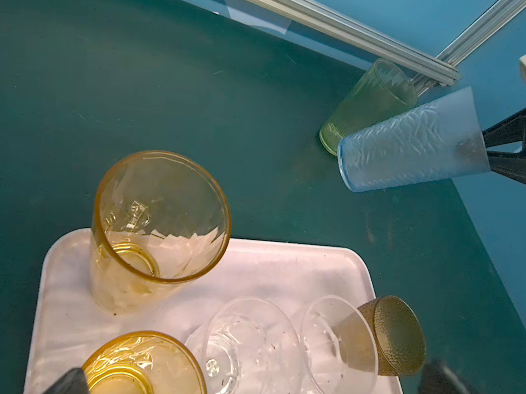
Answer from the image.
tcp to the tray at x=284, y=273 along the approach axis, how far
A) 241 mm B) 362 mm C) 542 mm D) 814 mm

A

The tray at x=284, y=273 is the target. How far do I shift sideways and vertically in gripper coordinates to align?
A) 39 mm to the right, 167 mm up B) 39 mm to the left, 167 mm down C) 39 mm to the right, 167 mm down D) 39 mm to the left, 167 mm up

C

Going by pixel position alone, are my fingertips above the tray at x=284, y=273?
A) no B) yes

A

